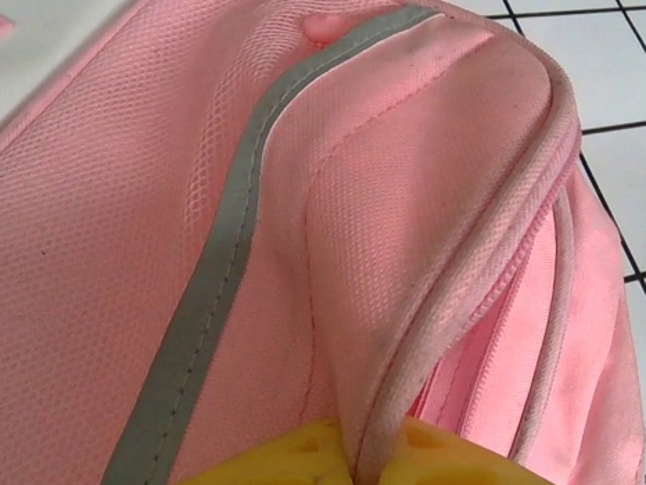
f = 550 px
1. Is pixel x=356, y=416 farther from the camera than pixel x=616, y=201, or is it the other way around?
pixel x=616, y=201
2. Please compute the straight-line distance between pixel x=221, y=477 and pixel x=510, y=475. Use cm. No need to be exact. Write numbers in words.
four centimetres
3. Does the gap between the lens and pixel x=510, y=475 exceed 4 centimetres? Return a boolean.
true
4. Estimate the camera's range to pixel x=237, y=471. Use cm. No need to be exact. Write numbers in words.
seven centimetres
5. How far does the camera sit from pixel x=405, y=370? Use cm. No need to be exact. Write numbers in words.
seven centimetres
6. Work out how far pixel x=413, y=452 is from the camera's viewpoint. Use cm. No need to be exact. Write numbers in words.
eight centimetres
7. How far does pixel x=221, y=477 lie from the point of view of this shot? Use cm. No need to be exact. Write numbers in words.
seven centimetres
